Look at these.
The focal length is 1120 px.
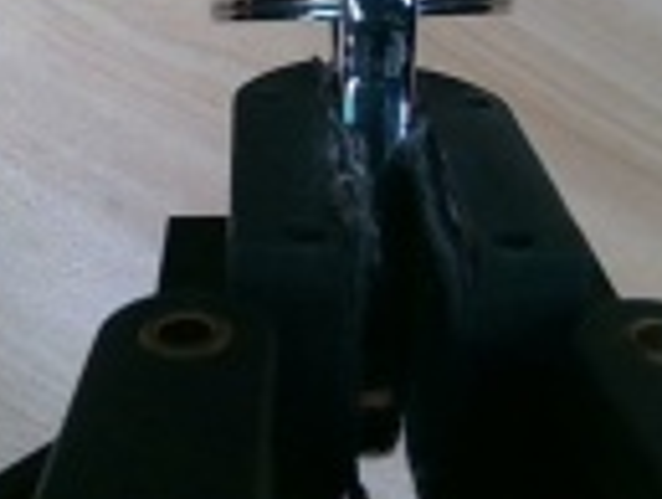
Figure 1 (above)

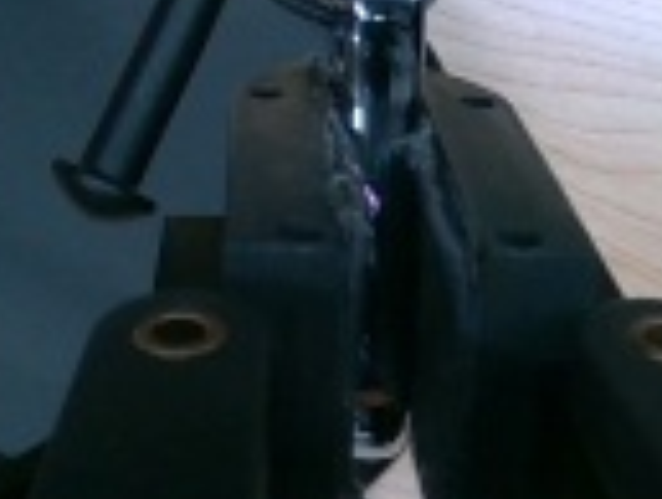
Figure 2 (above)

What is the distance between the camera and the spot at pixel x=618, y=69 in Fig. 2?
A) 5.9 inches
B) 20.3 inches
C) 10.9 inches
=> C)
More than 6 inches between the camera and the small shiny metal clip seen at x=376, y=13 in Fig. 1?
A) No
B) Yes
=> A)
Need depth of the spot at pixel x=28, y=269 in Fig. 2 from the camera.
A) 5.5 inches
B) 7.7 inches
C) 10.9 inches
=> C)
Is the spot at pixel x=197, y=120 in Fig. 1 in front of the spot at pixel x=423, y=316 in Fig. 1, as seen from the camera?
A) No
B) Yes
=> A)
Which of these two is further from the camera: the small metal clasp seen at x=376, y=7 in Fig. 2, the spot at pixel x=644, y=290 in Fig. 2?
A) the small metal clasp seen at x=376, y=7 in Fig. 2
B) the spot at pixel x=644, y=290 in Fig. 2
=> B)
